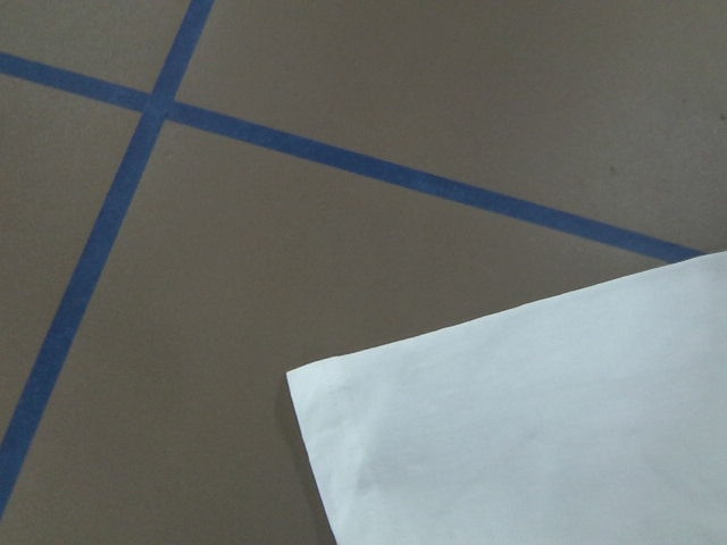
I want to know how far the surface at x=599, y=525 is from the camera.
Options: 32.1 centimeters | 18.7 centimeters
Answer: 18.7 centimeters
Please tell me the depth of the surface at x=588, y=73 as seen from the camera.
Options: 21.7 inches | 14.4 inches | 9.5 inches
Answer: 9.5 inches
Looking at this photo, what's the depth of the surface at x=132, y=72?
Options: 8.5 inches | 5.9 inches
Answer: 8.5 inches
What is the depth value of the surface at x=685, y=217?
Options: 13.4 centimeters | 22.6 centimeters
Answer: 22.6 centimeters
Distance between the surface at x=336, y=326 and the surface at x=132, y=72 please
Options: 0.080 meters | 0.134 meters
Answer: 0.134 meters
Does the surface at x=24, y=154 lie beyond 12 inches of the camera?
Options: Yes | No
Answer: No
